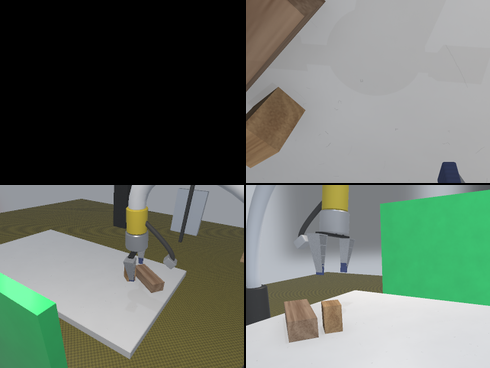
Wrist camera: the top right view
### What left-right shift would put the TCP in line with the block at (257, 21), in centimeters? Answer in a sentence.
The lateral shift required before the jaws line up with the block at (257, 21) is 5.5 cm to the left.

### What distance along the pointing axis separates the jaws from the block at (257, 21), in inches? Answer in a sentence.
Measured along the approach axis, the fingertips are short of the block at (257, 21) by 2.7 in.

